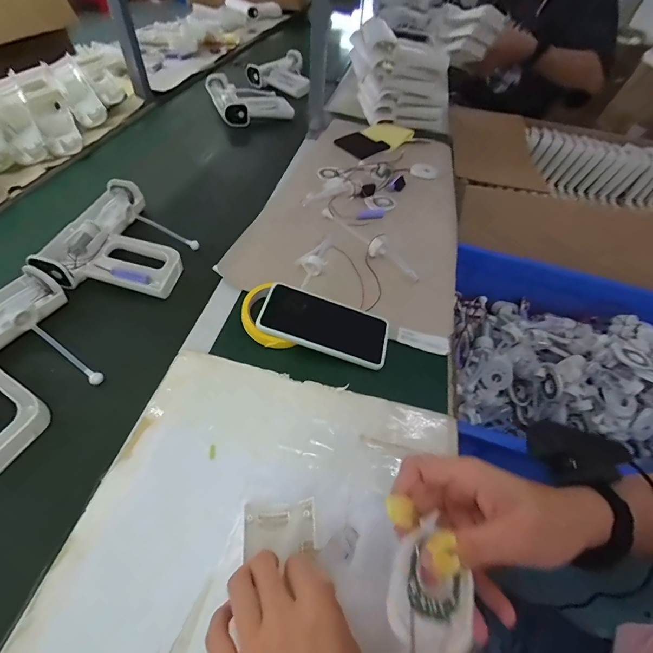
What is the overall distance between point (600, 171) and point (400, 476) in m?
1.175

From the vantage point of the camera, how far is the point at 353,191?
65.2 centimetres

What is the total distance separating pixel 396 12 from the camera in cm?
189.0

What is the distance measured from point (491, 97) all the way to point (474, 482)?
171.3 centimetres

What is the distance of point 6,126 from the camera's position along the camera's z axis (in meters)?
0.650

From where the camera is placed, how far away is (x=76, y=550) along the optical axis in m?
0.281

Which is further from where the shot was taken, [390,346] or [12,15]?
[12,15]

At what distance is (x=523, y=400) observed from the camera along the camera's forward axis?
568 mm

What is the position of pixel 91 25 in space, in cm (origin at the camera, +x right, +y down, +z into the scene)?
(-111.3, -142.4, 159.9)

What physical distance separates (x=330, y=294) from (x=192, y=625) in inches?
16.57

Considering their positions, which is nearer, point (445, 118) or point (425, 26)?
point (445, 118)

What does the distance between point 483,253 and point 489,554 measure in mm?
581

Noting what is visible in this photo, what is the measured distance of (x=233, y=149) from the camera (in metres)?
0.815

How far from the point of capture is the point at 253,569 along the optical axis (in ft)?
0.786

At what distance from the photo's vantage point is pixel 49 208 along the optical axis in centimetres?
64.0

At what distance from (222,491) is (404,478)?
0.193m

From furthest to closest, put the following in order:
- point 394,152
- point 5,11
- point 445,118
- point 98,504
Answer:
point 5,11 → point 445,118 → point 394,152 → point 98,504

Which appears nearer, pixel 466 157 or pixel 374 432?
pixel 374 432

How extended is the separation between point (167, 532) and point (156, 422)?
0.342ft

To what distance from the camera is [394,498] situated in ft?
0.714

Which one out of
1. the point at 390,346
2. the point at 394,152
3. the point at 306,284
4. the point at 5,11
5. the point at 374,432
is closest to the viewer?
the point at 374,432

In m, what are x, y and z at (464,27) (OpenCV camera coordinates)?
(0.347, -0.754, 0.851)

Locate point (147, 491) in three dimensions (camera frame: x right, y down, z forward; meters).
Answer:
(-0.166, 0.153, 0.313)
